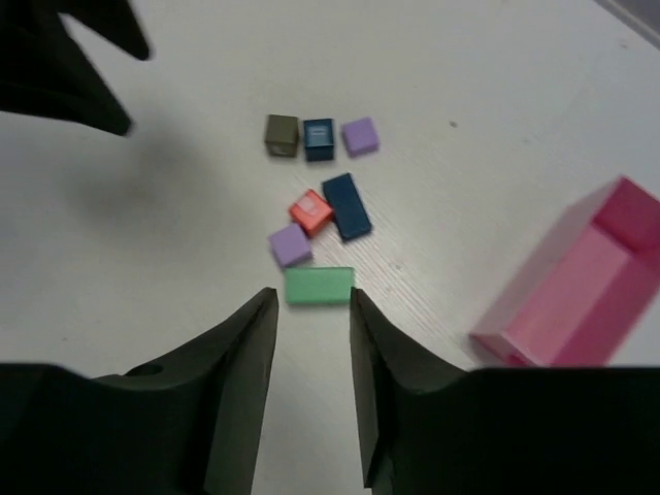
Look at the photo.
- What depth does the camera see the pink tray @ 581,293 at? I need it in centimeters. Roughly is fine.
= 37
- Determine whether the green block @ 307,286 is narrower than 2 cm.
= No
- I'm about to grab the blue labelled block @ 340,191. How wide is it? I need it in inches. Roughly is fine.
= 1
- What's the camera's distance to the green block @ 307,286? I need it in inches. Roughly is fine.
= 14
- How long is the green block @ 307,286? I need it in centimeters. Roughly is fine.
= 6
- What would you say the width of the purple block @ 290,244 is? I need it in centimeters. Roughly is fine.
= 3
